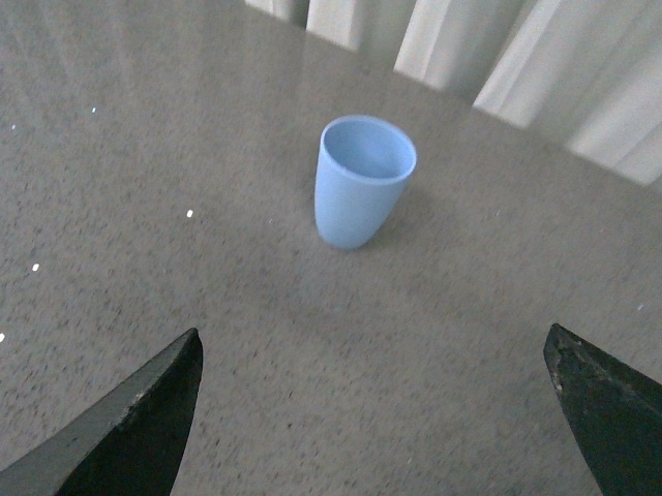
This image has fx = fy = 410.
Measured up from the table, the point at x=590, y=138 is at 2.3 cm.
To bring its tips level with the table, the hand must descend 21.2 cm.
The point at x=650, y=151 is 4.5 cm above the table.
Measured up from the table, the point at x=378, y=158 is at 7.1 cm.
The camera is 30.3 cm above the table.
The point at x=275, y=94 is 0.0 cm above the table.
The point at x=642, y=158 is 3.2 cm above the table.
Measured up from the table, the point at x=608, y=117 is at 5.8 cm.
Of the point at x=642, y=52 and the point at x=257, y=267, the point at x=257, y=267 is lower.
